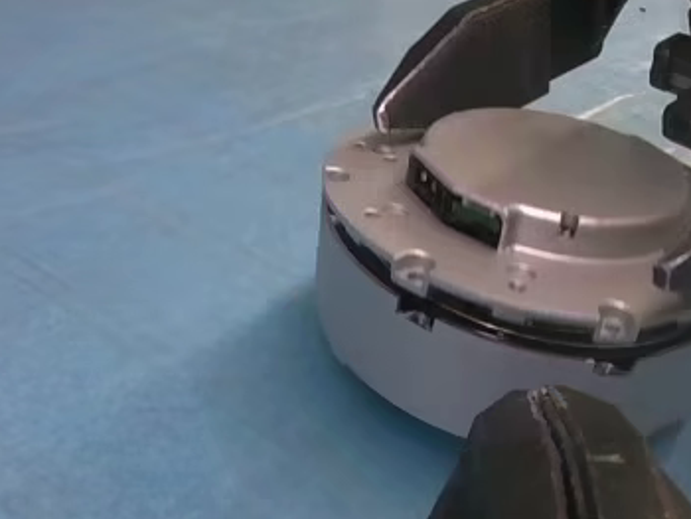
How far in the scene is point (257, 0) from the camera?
0.39 metres

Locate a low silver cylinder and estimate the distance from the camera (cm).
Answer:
[457, 344], 13.1 cm

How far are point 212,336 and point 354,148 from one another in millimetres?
52

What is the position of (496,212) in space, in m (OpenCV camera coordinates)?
(0.027, -0.008, 0.136)

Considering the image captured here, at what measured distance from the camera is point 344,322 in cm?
15.1

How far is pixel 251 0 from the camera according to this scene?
0.38 m

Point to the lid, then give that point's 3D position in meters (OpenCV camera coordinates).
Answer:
(565, 204), at (0.039, -0.010, 0.137)

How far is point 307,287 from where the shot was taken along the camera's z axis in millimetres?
197

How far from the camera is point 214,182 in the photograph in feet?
0.78

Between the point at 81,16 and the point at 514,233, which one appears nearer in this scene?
the point at 514,233

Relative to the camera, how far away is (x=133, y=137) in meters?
0.26

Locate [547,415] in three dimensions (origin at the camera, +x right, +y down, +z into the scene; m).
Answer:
(0.022, 0.017, 0.081)

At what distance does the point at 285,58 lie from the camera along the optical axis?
32.8cm

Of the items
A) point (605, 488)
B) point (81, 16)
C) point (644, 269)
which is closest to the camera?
point (605, 488)

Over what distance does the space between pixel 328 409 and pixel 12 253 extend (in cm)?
8.9

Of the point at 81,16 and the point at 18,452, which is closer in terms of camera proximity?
the point at 18,452

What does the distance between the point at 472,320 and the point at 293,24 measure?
264 mm

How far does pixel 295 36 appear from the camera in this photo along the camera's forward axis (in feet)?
1.16

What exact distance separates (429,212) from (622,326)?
43mm
